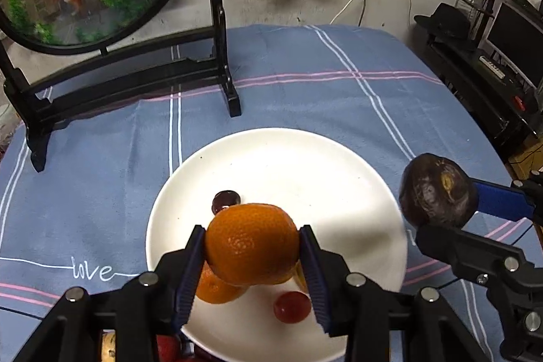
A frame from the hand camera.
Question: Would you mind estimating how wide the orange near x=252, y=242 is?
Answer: 0.041 m

